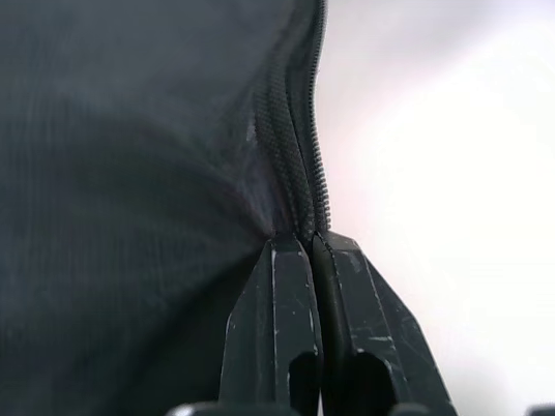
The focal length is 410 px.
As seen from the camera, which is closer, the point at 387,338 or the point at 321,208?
the point at 387,338

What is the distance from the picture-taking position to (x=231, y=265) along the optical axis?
0.343ft

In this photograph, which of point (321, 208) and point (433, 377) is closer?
point (433, 377)

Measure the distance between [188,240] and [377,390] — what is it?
2.55 inches

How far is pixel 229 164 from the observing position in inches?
4.47

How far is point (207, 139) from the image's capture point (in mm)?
119

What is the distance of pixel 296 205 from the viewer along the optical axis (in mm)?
99

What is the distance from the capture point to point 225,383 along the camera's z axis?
0.185ft

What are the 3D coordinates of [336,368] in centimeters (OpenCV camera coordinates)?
(0.9, 2.5, 6.4)

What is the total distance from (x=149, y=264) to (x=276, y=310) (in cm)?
5.0

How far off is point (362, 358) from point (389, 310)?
12 mm

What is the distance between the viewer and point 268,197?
0.105 metres

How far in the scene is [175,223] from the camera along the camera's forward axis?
11.0 centimetres

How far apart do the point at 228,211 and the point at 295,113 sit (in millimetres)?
33

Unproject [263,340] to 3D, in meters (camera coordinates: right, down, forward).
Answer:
(-0.002, 0.020, 0.061)

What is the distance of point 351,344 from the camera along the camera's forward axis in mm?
62

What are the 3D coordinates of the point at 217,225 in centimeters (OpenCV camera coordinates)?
(-1.6, 0.5, 11.0)

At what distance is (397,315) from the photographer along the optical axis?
6.9 centimetres

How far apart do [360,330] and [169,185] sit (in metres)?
0.071

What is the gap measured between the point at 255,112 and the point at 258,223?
34 millimetres
